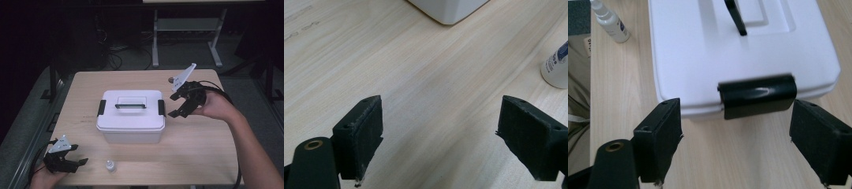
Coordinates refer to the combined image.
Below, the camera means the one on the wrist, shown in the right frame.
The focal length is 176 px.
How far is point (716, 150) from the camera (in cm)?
28.0
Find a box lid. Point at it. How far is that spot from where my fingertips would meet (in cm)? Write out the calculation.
Where the fingertips would meet: at (732, 106), depth: about 11.2 cm
Box lid: at (737, 44), depth: about 16.8 cm
Ahead = object depth - fingertip depth = 16.8 - 11.2 = 5.6 cm
Right of the fingertips: about 1.0 cm
Down from the fingertips: about -5.6 cm
Straight-line distance = sqrt(ahead^2 + right^2 + down^2) = sqrt(5.6^2 + 1.0^2 + (-5.6)^2) = 8.0 cm
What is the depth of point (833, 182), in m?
0.07
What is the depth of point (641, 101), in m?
0.29
